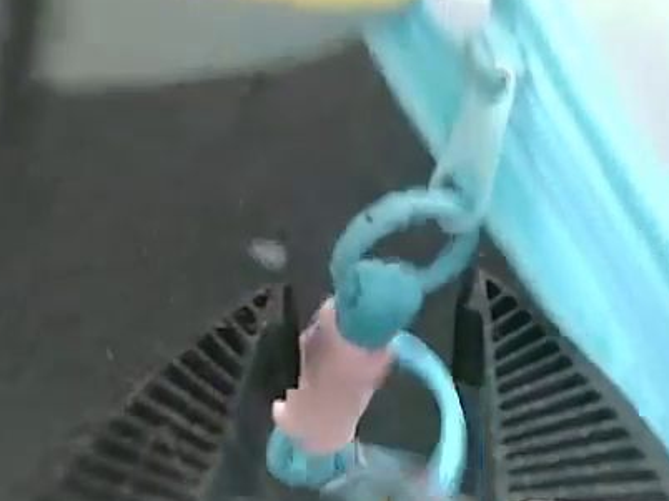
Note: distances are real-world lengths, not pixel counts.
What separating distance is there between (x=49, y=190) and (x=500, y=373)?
241 mm

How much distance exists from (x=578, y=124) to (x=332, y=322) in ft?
0.175

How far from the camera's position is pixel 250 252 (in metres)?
0.274

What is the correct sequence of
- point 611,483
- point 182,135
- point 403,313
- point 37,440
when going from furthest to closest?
point 182,135 → point 37,440 → point 403,313 → point 611,483

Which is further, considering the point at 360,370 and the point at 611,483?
the point at 360,370

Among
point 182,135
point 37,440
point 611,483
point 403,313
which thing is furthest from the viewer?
point 182,135

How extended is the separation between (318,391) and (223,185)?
178 millimetres

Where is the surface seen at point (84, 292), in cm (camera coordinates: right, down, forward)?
(-8.7, 1.4, 26.8)

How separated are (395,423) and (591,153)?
12.6cm

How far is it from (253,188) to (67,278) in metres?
0.074

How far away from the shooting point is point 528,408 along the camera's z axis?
0.098 meters

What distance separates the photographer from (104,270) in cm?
27.3

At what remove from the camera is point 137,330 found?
0.257 m

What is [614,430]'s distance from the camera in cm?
9.5

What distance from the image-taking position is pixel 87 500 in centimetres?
8.4

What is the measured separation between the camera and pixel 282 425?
0.441 feet

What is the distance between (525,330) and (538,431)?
2.4 cm

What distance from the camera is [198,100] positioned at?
33.0cm

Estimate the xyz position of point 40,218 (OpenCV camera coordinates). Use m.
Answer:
(-0.111, -0.012, 0.292)

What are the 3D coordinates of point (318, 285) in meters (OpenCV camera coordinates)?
(-0.005, 0.012, 0.262)

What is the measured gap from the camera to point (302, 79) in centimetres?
33.7

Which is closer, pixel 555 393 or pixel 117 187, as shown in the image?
pixel 555 393

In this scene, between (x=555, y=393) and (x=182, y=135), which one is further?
(x=182, y=135)
